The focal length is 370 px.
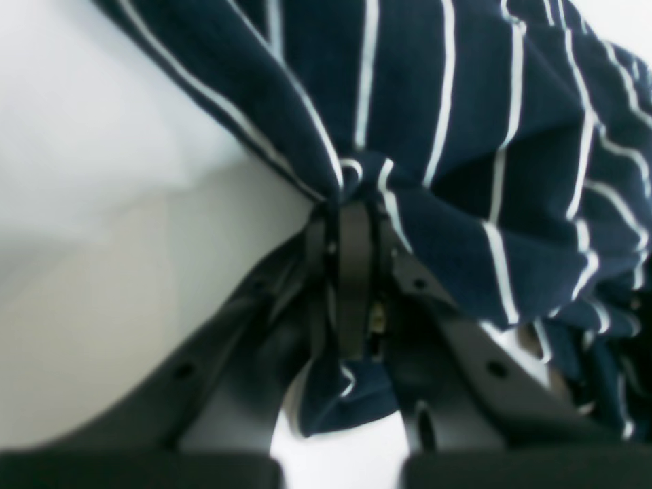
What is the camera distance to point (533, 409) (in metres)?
0.053

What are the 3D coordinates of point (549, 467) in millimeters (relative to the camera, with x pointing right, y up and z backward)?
(25, -25, -40)

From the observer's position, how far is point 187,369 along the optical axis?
0.063m

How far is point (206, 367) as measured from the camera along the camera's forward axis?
6.3 centimetres

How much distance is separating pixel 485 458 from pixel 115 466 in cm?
4.2

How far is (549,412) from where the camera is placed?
0.053 metres

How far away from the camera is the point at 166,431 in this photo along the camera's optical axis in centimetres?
5.1

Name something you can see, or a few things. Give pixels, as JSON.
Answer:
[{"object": "T-shirt", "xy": [479, 136]}]

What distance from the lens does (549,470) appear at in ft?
0.131

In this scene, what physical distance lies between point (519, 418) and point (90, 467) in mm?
55

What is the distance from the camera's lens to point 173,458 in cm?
4.3

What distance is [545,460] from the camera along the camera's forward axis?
0.040m

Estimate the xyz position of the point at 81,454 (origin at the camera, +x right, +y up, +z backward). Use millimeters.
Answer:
(-28, -24, -43)
